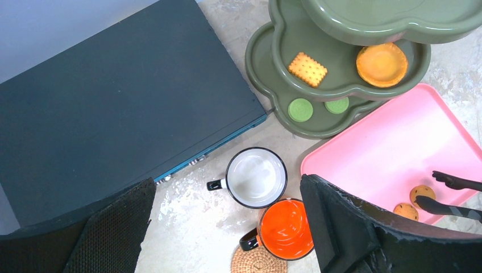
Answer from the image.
How broad is the small orange biscuit at (305,67)? Answer in inches.
1.3
Tell me the distance from the camera to the brown biscuit at (422,190). Answer in inches.
17.1
What's the 3D distance the orange tart at (382,62) to the small orange biscuit at (305,67)? Answer in inches.
3.8
What's the physical length of the small orange biscuit at (305,67)? Answer in inches.
1.8
Give me the depth of the small orange biscuit at (305,67). Answer in inches.
12.8
